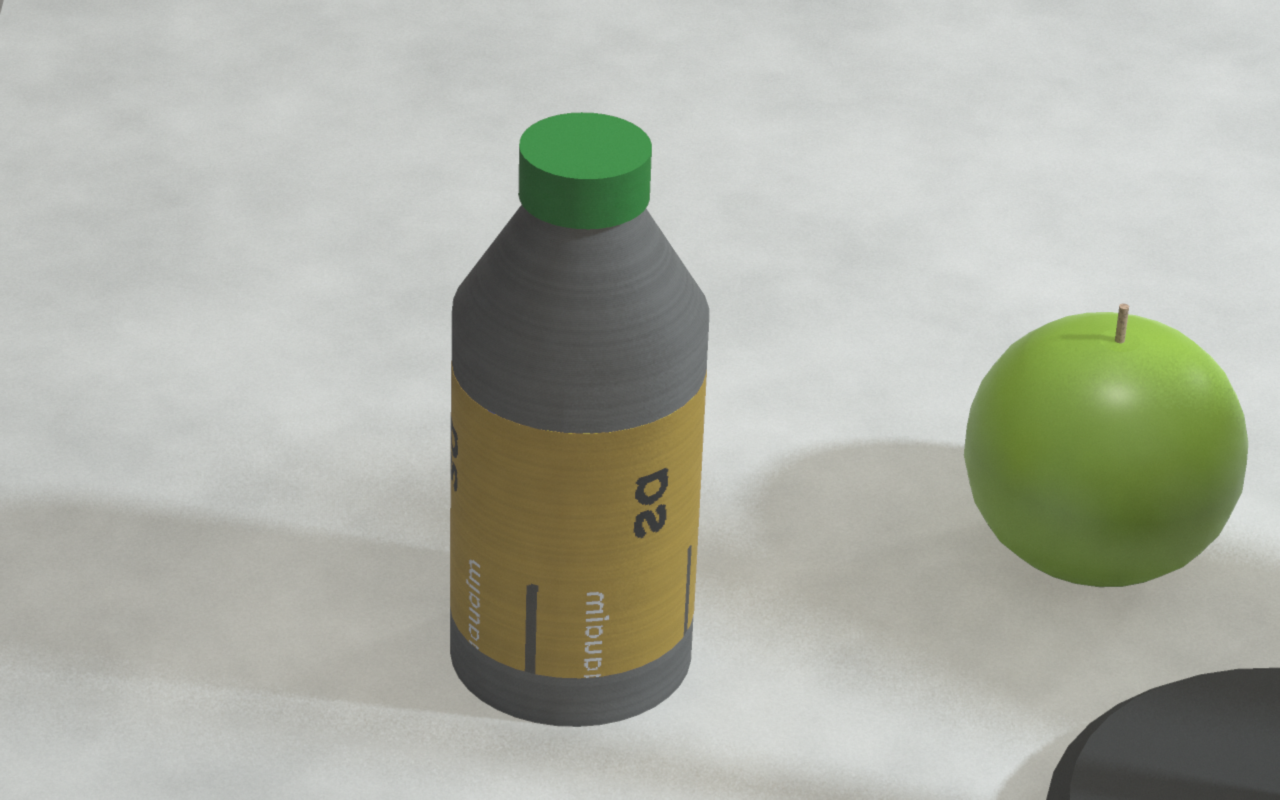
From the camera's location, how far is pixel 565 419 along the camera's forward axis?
2.655 feet

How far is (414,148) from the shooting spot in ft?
3.562

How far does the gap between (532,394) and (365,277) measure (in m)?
0.225

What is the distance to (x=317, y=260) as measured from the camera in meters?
1.031

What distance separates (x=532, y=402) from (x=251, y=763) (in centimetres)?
11.4

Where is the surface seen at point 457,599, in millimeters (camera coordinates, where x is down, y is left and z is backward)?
(48, 44, -861)

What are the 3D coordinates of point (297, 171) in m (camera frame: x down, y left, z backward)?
(-0.069, 0.103, -1.072)

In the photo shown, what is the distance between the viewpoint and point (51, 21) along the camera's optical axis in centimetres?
114.5

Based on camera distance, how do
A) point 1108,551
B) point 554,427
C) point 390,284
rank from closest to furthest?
point 554,427 < point 1108,551 < point 390,284

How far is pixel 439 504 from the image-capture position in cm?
93.3

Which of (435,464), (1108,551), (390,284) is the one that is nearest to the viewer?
(1108,551)

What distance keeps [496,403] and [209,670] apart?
0.113m

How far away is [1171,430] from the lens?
0.874 metres

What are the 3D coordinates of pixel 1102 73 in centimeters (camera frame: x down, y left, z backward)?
(-10.4, -14.8, -114.0)

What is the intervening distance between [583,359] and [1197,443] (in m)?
0.168

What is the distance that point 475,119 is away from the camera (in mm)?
1102

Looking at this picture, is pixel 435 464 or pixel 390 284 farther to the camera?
pixel 390 284

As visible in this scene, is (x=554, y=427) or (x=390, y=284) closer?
(x=554, y=427)

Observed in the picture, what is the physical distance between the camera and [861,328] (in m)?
1.010

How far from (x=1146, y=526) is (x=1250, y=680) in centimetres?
4.8

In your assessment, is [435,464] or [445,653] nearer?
[445,653]

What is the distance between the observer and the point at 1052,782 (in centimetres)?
82.7

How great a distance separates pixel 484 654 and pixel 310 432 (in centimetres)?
12.5
